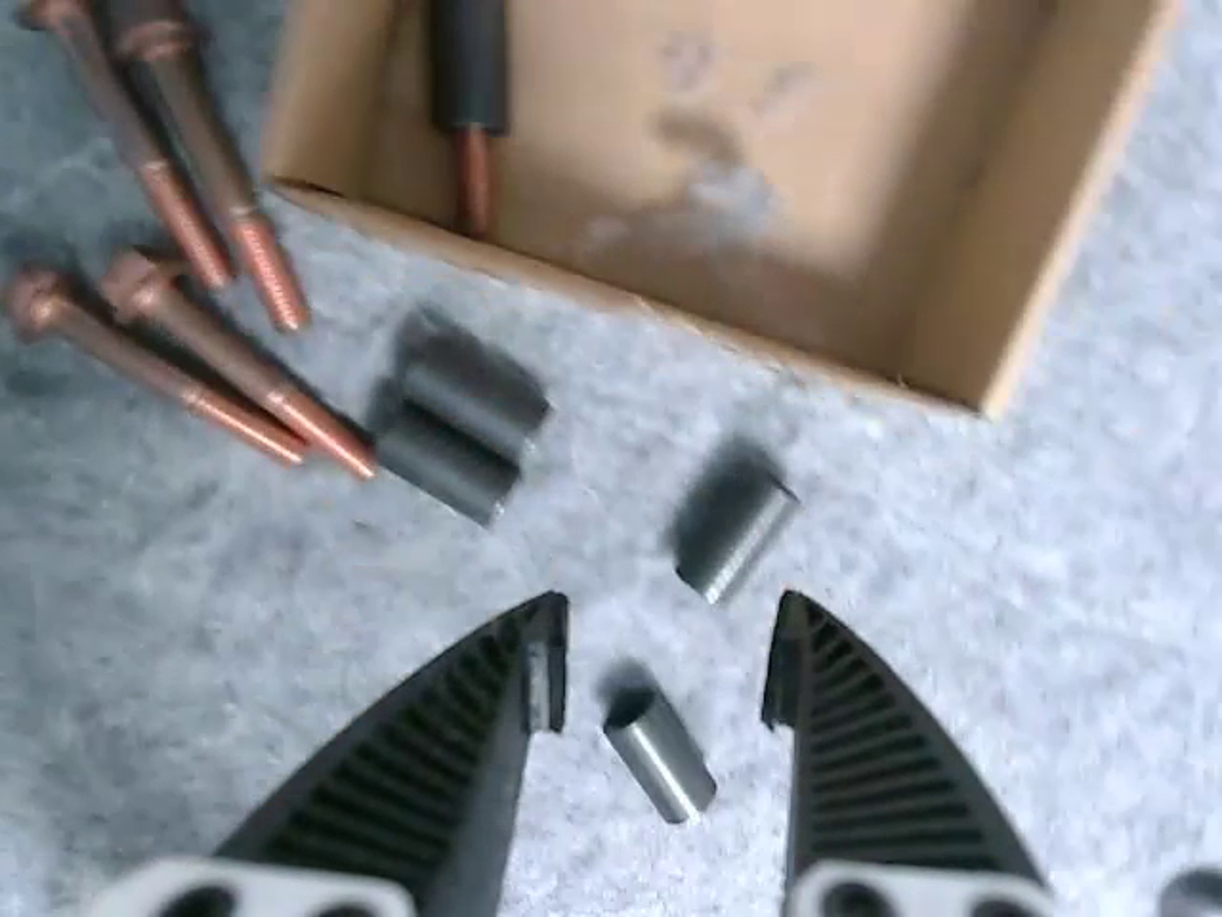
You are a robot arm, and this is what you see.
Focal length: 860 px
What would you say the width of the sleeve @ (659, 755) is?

~0.7 in

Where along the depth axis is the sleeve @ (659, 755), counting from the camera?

~8.9 in

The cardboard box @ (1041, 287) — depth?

~6.6 in

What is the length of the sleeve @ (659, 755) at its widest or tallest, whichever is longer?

~1.5 in

